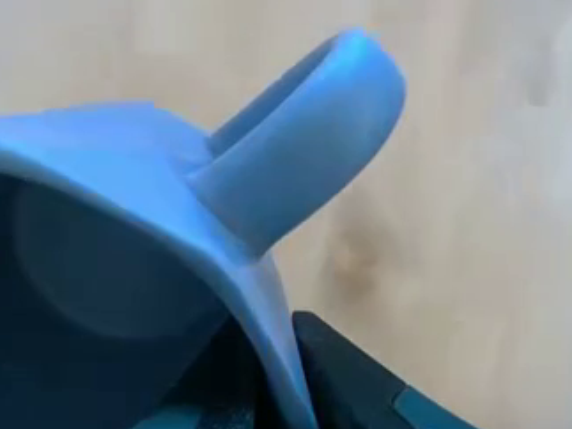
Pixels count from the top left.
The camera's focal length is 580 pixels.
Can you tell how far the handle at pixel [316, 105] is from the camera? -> The handle at pixel [316, 105] sits about 3.4 inches away.
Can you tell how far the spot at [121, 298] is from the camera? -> The spot at [121, 298] sits about 5.5 inches away.
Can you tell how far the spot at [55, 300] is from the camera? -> The spot at [55, 300] sits about 5.4 inches away.
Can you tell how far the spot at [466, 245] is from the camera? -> The spot at [466, 245] sits about 10.8 inches away.
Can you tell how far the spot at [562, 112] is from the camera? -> The spot at [562, 112] sits about 11.5 inches away.
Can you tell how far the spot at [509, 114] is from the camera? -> The spot at [509, 114] sits about 11.1 inches away.
